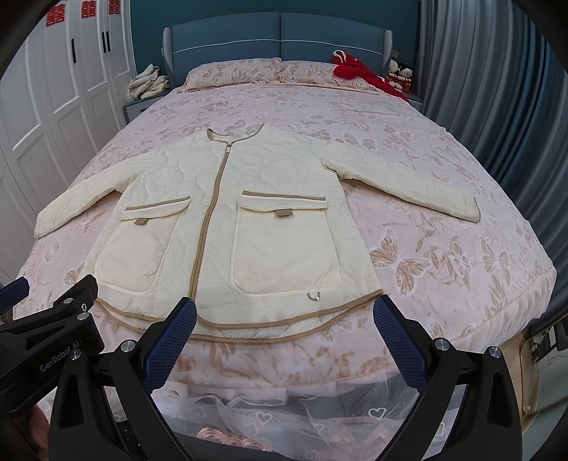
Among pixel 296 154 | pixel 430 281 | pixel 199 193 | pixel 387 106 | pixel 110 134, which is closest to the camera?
pixel 430 281

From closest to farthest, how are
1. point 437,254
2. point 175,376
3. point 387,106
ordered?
point 175,376 < point 437,254 < point 387,106

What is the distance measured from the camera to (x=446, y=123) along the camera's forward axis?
1.265 m

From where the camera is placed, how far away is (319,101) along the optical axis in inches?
36.68

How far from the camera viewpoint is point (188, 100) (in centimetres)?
100.0

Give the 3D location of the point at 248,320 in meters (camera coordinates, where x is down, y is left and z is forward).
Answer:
(0.103, 0.046, 0.263)

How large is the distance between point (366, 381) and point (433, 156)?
30.60 inches

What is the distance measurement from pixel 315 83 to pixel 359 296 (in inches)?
56.92

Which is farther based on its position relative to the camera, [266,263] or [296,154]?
[296,154]

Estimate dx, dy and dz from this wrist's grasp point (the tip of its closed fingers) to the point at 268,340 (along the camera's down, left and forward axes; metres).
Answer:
(0.095, 0.023, 0.134)

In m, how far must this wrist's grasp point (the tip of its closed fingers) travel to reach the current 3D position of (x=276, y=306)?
0.157

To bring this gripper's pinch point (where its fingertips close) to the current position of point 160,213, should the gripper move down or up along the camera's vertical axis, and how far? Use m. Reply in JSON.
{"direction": "up", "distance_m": 0.085}

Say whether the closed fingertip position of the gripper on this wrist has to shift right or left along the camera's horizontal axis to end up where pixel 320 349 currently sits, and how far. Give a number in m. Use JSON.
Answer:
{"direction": "right", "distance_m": 0.044}

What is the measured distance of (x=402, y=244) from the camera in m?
0.370

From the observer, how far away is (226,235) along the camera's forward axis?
347 mm

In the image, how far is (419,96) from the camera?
1.550 metres

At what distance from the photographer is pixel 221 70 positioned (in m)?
1.123

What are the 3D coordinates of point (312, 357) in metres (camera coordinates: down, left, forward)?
(0.152, -0.035, 0.252)

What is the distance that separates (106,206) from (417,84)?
2584 millimetres

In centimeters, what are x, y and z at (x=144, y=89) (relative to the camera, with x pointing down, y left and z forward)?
(-127.5, 120.1, 125.8)

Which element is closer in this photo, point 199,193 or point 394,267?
point 394,267

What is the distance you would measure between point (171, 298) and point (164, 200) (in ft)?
0.770

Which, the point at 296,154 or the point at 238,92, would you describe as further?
the point at 238,92

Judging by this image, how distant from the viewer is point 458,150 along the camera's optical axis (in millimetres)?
730

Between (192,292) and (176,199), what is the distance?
0.726ft

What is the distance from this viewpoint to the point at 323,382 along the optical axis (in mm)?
231

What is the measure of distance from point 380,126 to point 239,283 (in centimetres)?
84.3
